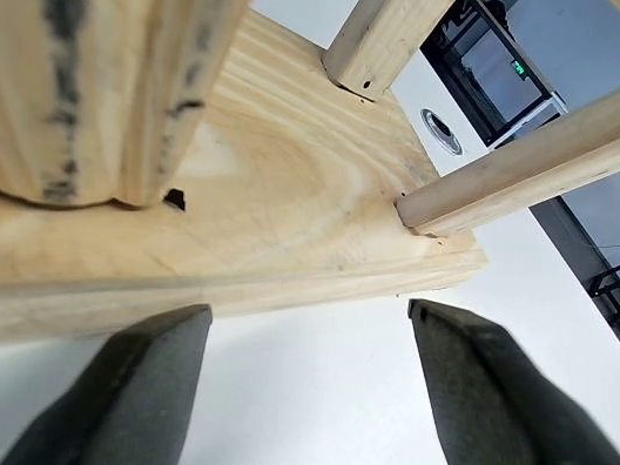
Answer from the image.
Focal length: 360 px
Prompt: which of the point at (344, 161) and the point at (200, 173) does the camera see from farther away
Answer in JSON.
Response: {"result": "point at (344, 161)"}

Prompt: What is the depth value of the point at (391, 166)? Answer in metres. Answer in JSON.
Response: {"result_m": 0.192}

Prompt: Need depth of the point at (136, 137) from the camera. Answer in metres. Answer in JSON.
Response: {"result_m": 0.080}

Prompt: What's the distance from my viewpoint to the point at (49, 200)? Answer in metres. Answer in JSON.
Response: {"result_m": 0.082}

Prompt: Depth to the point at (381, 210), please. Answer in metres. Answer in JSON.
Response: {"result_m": 0.164}

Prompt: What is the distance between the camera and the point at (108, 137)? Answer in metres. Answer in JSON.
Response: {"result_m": 0.077}

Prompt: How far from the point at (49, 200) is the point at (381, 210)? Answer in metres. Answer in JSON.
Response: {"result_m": 0.122}

